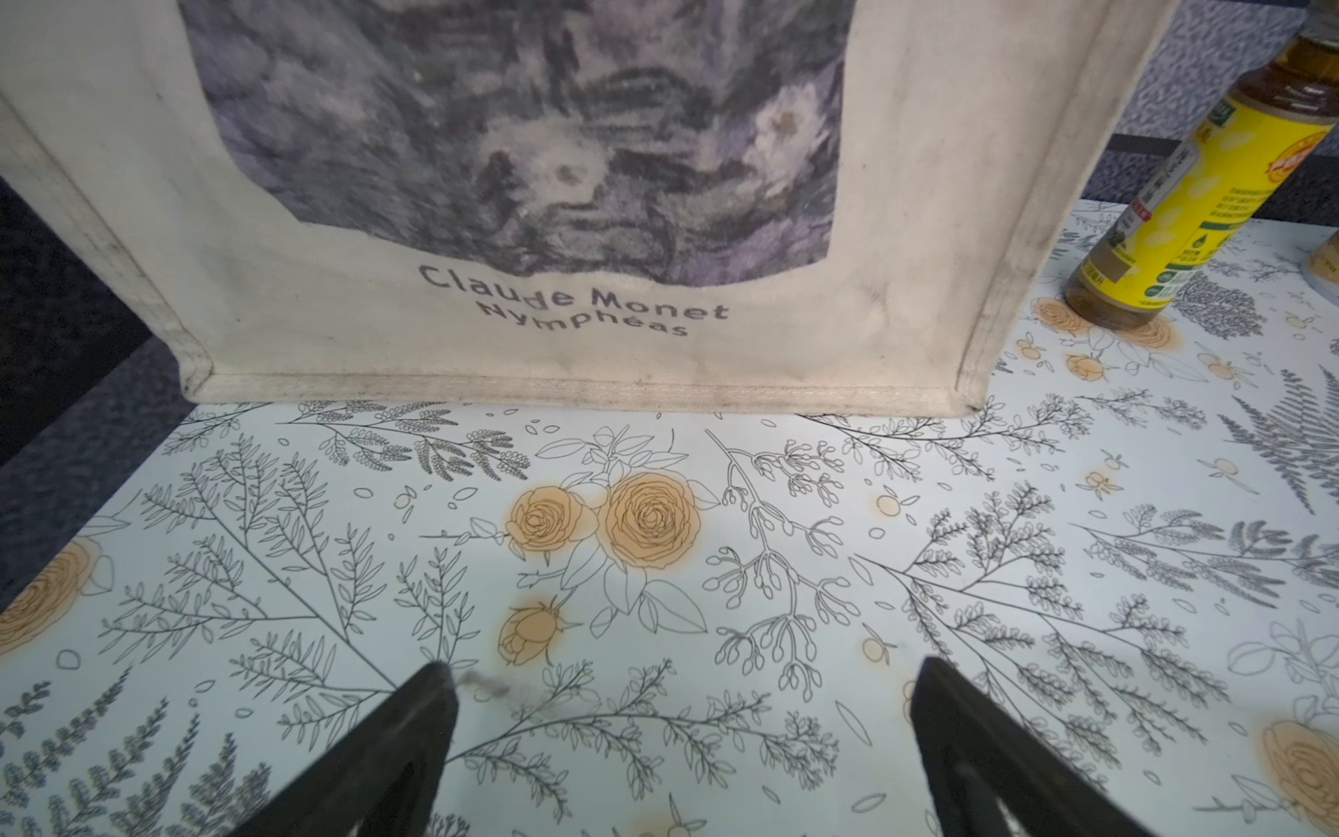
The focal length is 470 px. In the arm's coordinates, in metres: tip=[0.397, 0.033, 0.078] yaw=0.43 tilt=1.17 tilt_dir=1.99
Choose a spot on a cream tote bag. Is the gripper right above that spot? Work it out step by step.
Cream tote bag: at (580, 347)
Going straight down, the gripper lands at: (669, 735)
Gap right in the picture ≈ -0.038 m
Gap up in the picture ≈ 0.120 m
Picture right, in the arm's axes = (cos(yaw), sin(yaw)) = (cos(0.43), sin(0.43)) = (0.909, 0.417)
Picture up, in the arm's axes = (-sin(yaw), cos(yaw)) = (-0.417, 0.909)
Move = gap right × picture right + gap up × picture up = -0.038 × (0.909, 0.417) + 0.120 × (-0.417, 0.909) = (-0.085, 0.093) m
New position = tip + move = (0.397, 0.033) + (-0.085, 0.093) = (0.312, 0.126) m
Length of the move = √((-0.085)² + 0.093²) = 0.126 m
Lined up (within 0.02 m)? 0.126 ≥ 0.02, so no
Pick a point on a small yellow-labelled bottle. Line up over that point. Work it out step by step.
Small yellow-labelled bottle: at (1187, 210)
Going straight down, the gripper lands at: (669, 735)
Gap right in the picture ≈ 0.233 m
Gap up in the picture ≈ 0.181 m
Picture right, in the arm's axes = (cos(yaw), sin(yaw)) = (cos(0.43), sin(0.43)) = (0.909, 0.417)
Picture up, in the arm's axes = (-sin(yaw), cos(yaw)) = (-0.417, 0.909)
Move = gap right × picture right + gap up × picture up = 0.233 × (0.909, 0.417) + 0.181 × (-0.417, 0.909) = (0.136, 0.262) m
New position = tip + move = (0.397, 0.033) + (0.136, 0.262) = (0.533, 0.295) m
Length of the move = √(0.136² + 0.262²) = 0.295 m
Lined up to begin with (within 0.02 m)? 0.295 ≥ 0.02, so no
